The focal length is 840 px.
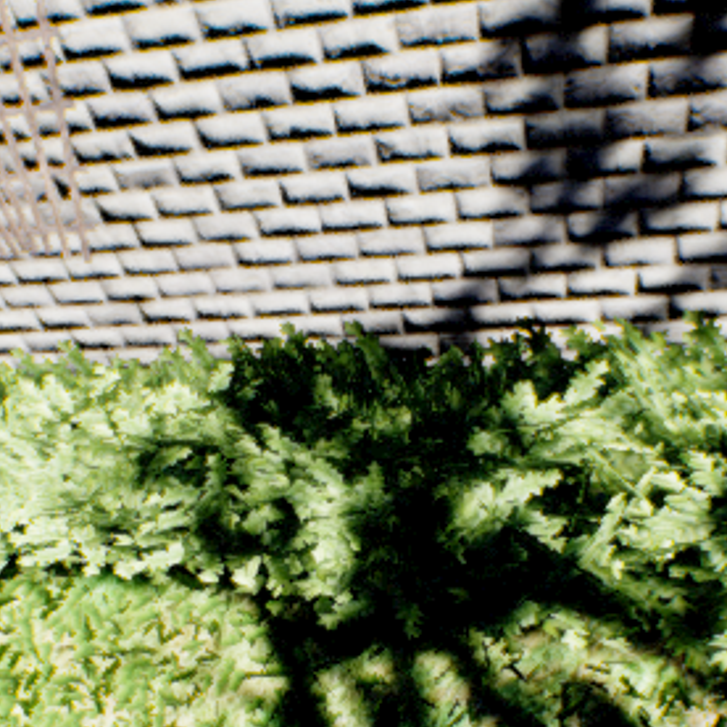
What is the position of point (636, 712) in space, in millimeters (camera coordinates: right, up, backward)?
(977, -1243, -2821)

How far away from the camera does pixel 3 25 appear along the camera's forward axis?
10.3 ft

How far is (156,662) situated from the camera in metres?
3.51

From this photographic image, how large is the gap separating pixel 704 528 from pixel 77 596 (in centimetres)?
269

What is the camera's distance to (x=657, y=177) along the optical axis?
3058 millimetres

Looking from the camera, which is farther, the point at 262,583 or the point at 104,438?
the point at 104,438

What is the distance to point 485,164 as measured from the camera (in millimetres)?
3140

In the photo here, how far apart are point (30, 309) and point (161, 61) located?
1.33m

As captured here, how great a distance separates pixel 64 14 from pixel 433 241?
1452 millimetres

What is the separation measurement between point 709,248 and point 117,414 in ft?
7.57

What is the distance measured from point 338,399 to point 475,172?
0.95 metres

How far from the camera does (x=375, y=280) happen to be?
3480 mm

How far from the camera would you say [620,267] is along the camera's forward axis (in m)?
3.26

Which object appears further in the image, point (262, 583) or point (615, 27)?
point (262, 583)

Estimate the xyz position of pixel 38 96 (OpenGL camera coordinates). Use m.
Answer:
(-1.17, 0.91, -3.30)

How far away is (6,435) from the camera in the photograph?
339cm

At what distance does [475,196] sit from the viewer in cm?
321

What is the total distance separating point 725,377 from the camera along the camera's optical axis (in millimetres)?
3095

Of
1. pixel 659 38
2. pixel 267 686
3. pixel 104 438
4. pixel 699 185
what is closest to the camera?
pixel 659 38

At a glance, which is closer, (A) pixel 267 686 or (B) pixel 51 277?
(A) pixel 267 686

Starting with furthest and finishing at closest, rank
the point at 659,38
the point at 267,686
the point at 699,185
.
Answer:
the point at 267,686 → the point at 699,185 → the point at 659,38

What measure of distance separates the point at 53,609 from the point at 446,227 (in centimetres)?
235

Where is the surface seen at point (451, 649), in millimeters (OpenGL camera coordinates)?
(362, -1166, -3267)
